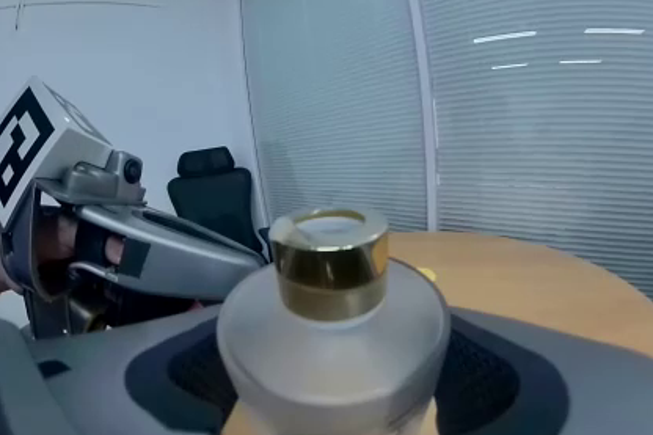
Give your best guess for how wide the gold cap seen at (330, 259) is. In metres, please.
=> 0.033
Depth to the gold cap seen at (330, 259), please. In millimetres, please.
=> 60
